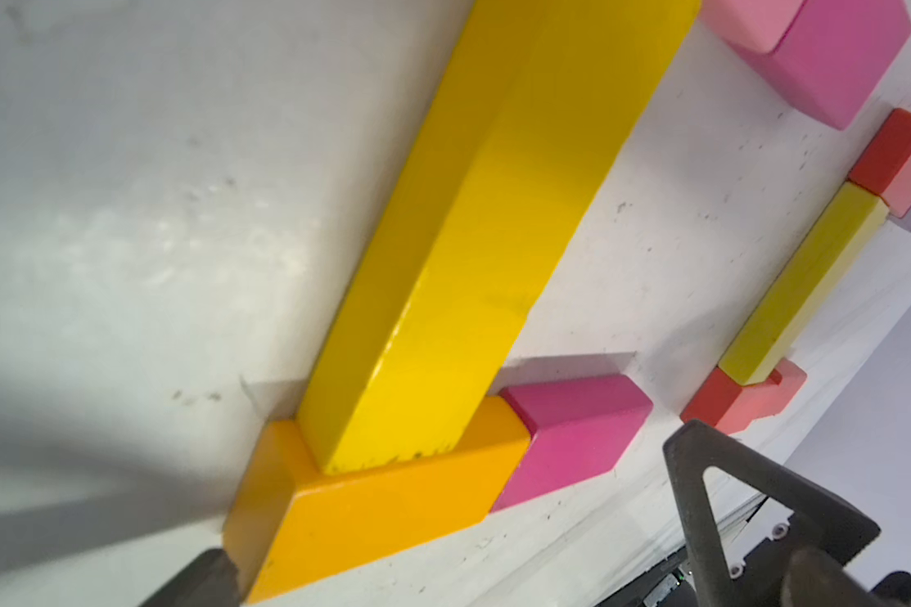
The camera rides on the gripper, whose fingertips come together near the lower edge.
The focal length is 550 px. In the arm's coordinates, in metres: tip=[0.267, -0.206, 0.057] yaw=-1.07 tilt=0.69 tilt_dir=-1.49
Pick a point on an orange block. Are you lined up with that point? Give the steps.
Orange block: at (391, 507)
Going straight down, the gripper lands at: (438, 463)
Gap right in the picture ≈ -0.011 m
Gap up in the picture ≈ -0.004 m
Picture right, in the arm's axes = (cos(yaw), sin(yaw)) = (cos(-1.07), sin(-1.07)) = (0.480, -0.877)
Picture up, in the arm's axes = (-sin(yaw), cos(yaw)) = (0.877, 0.480)
Move = gap right × picture right + gap up × picture up = -0.011 × (0.480, -0.877) + (-0.004) × (0.877, 0.480) = (-0.009, 0.008) m
Goal = tip + move = (0.267, -0.206) + (-0.009, 0.008) = (0.258, -0.198) m
Length of the move = √((-0.009)² + 0.008²) = 0.012 m
Lined up (within 0.02 m)? 0.012 < 0.02, so yes
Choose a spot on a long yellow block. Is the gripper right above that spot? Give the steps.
Long yellow block: at (492, 167)
Going straight down, the gripper lands at: (438, 463)
Gap right in the picture ≈ 0.015 m
Gap up in the picture ≈ 0.060 m
Picture right, in the arm's axes = (cos(yaw), sin(yaw)) = (cos(-1.07), sin(-1.07)) = (0.480, -0.877)
Picture up, in the arm's axes = (-sin(yaw), cos(yaw)) = (0.877, 0.480)
Move = gap right × picture right + gap up × picture up = 0.015 × (0.480, -0.877) + 0.060 × (0.877, 0.480) = (0.060, 0.016) m
Goal = tip + move = (0.267, -0.206) + (0.060, 0.016) = (0.327, -0.190) m
Length of the move = √(0.060² + 0.016²) = 0.062 m
Lined up (within 0.02 m)? 0.062 ≥ 0.02, so no
